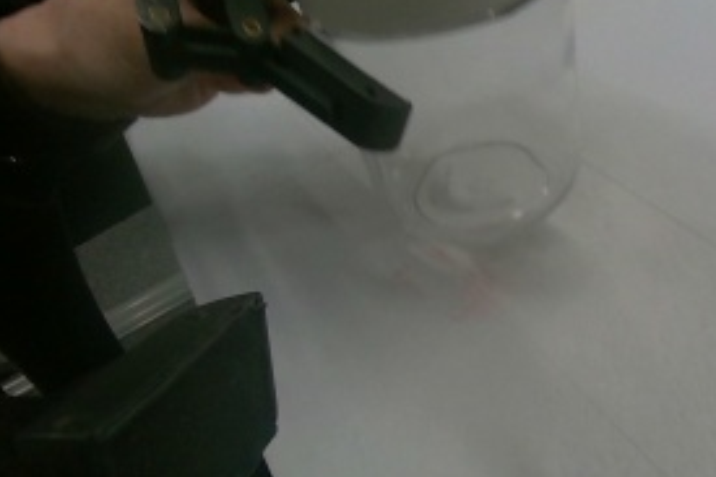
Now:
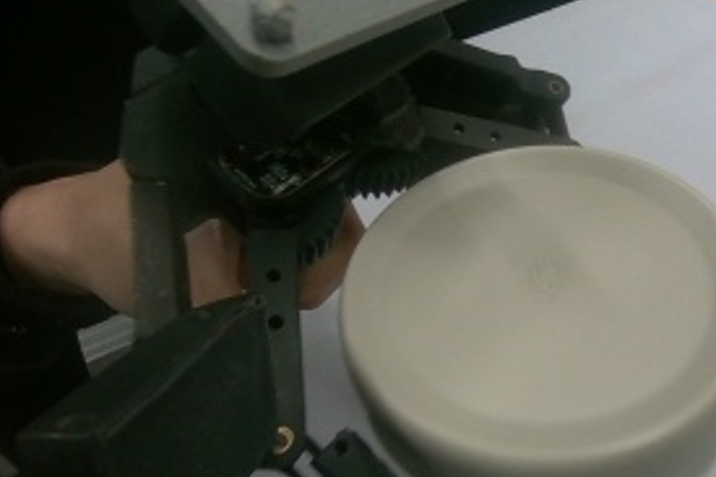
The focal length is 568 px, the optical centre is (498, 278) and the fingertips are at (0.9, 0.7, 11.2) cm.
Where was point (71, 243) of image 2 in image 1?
[58, 38]
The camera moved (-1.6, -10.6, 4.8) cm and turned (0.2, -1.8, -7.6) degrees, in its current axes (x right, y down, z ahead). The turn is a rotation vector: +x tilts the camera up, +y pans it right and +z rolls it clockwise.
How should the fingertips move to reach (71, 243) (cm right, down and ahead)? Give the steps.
In image 1: (58, 38)
Lens distortion: small
Without the rotation = (58, 38) rotated by (-0.2, 1.8, 7.6) degrees = (121, -8)
Shift in y = -8 − 243 = -251 px
Pixels from centre = -8 − 278 = -286 px
Depth = (focal length × move down − pixels from centre × move ahead) / shift = (568 × (-10.6) − (-286) × 4.8) / (-251) = (-6020.8 − (-1372.8)) / (-251) = -4648 / (-251) = 18.5 cm
Right of the camera ≈ -14.1 cm
Down from the camera ≈ -1.1 cm
From the fingertips = (right, down, depth) − fingertips = (-14.1, -1.1, 18.5) − (0.9, 0.7, 11.2) = (-15.0, -1.8, 7.3) cm
Is that point where the fingertips would close? no
